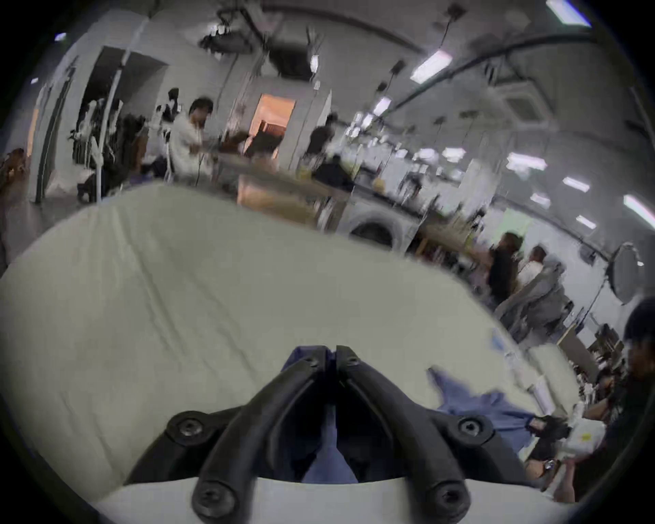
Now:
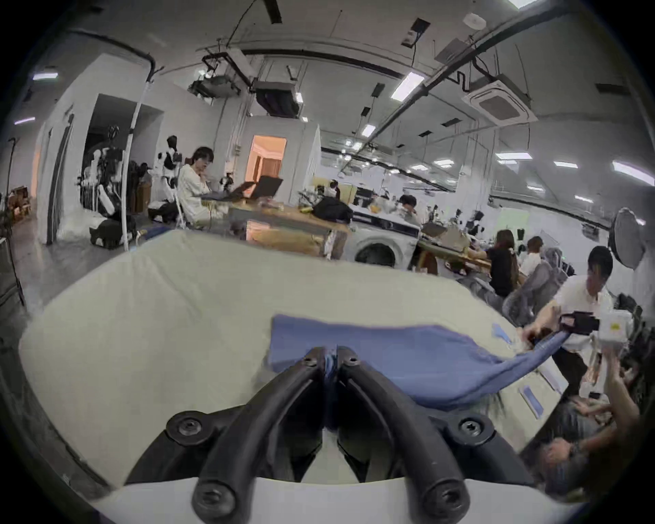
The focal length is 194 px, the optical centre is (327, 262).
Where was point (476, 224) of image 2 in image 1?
[477, 222]
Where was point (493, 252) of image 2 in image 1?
[496, 254]
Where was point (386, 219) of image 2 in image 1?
[388, 197]
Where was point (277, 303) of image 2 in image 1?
[251, 273]
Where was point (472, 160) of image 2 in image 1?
[484, 156]
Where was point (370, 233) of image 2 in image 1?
[371, 209]
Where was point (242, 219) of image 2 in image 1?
[233, 176]
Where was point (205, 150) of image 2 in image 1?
[204, 101]
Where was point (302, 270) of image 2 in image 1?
[289, 237]
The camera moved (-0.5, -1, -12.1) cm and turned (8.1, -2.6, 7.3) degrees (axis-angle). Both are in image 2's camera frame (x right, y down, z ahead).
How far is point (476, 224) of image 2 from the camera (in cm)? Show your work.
In image 1: (477, 222)
Lens distortion: too large to triangulate
Estimated depth ≈ 348.8 cm
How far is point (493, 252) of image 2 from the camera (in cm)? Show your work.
In image 1: (496, 254)
Lens distortion: too large to triangulate
Estimated depth ≈ 131.8 cm
